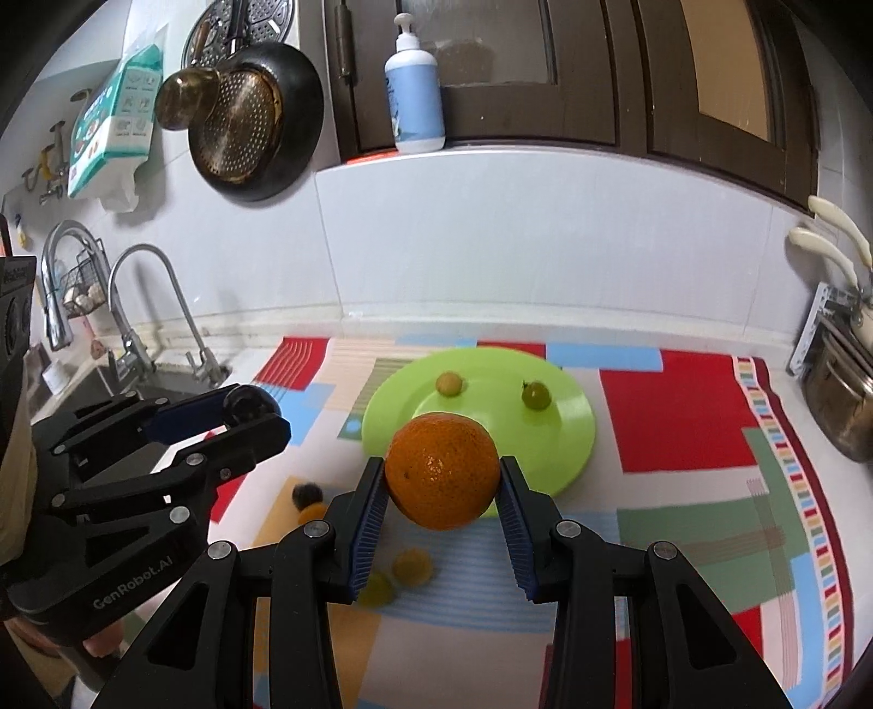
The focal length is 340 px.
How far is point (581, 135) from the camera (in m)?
0.307
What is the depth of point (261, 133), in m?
0.265
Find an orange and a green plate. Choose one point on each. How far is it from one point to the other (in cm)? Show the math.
Orange: pixel (441, 461), depth ~ 10.0 cm
Green plate: pixel (550, 442), depth ~ 28.7 cm
Gap in the image plane ~ 10.4 cm
Depth gap = 28.7 - 10.0 = 18.7 cm
Distance = sqrt(gap in the image plane**2 + depth gap**2) = sqrt(10.4**2 + 18.7**2) = 21.4 cm
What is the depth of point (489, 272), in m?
0.382
